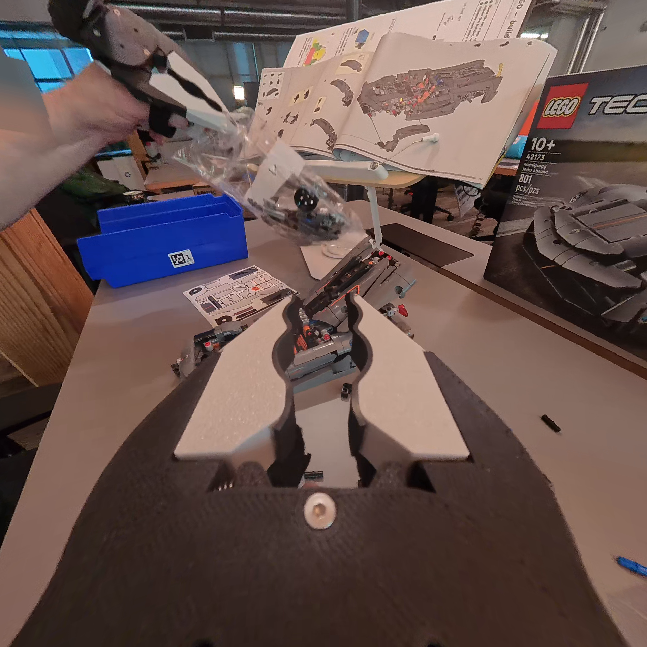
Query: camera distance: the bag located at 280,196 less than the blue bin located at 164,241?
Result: yes
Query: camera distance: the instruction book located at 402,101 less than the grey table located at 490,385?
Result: no
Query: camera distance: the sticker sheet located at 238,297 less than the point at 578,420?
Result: no
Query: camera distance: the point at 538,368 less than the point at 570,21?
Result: yes
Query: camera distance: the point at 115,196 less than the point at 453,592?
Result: no
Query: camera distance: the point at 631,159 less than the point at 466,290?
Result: yes
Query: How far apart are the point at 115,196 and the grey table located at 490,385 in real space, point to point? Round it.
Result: I'd say 181 cm.
